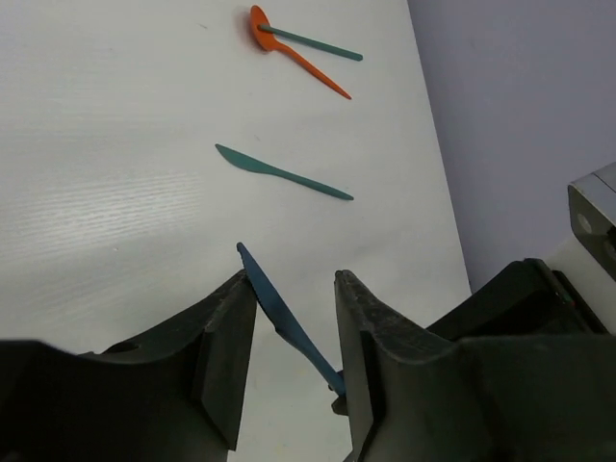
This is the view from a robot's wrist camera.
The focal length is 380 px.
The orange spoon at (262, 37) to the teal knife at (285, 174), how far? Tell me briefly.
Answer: About 139 mm apart.
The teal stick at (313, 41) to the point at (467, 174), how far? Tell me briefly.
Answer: About 421 mm apart.
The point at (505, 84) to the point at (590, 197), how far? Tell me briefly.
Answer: About 588 mm apart.
